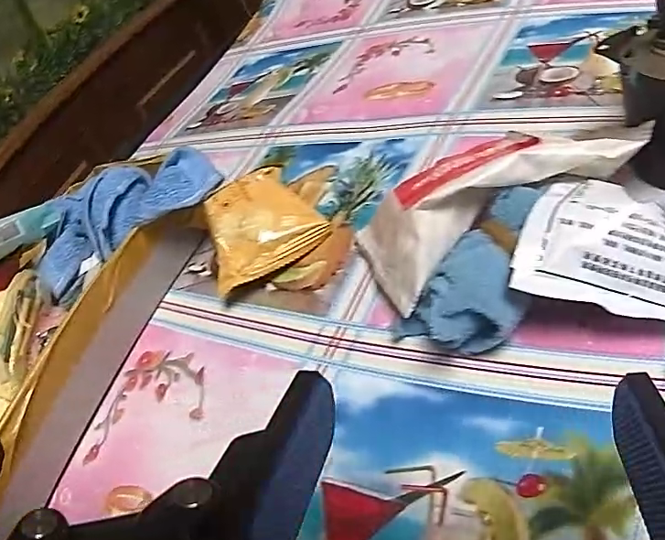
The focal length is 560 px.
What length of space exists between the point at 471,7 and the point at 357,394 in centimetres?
33.7

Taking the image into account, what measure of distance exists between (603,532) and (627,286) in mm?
82

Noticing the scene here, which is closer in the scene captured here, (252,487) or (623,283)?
(252,487)

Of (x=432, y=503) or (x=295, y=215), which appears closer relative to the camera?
(x=432, y=503)

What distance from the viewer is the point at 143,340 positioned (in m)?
0.30

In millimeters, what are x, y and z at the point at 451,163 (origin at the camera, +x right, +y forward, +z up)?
(46, 216, 42)

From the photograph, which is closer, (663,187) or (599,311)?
(599,311)

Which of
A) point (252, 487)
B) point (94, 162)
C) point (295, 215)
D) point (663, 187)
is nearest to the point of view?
point (252, 487)

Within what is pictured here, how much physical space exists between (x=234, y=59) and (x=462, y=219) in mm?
425

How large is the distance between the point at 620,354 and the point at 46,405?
0.848 feet

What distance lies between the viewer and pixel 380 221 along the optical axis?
244 mm

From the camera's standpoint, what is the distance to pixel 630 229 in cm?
16.8

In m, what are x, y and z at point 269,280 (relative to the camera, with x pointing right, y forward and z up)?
(-0.032, 0.287, -0.005)

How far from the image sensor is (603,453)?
6.11 inches

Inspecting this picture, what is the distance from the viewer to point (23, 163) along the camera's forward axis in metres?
1.00

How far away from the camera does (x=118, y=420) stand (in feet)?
0.89

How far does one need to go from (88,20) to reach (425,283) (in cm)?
124.9

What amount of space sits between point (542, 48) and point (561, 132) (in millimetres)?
98

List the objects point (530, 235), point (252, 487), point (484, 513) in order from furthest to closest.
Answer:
point (530, 235) > point (484, 513) > point (252, 487)

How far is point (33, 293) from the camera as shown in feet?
0.94

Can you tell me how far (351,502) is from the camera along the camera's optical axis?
186 mm

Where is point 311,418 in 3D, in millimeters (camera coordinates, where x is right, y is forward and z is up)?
(-5, 111, -30)

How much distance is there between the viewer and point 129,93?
119.3 centimetres
